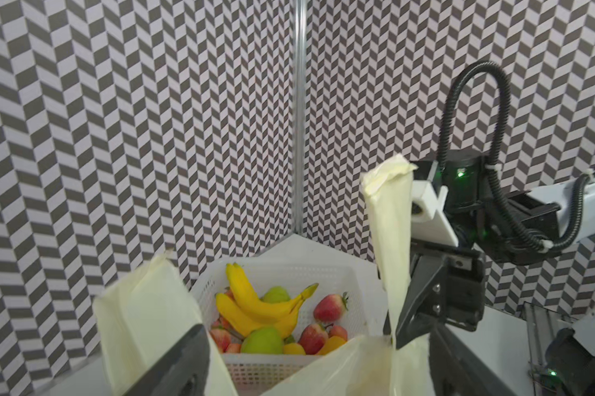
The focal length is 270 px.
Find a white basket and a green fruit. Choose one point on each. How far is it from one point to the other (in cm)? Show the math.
White basket: at (257, 371), depth ≈ 44.2 cm
Green fruit: at (263, 341), depth ≈ 45.3 cm
Offset across the image ≈ 4.1 cm
Depth offset = 45.3 - 44.2 = 1.1 cm
Total distance = √(offset across the image² + depth offset²) = √(4.1² + 1.1²) = 4.2 cm
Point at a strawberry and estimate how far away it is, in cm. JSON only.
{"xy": [330, 308], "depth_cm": 58.3}
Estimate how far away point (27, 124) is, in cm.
41.3
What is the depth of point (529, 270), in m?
0.667
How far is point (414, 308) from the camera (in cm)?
22.4
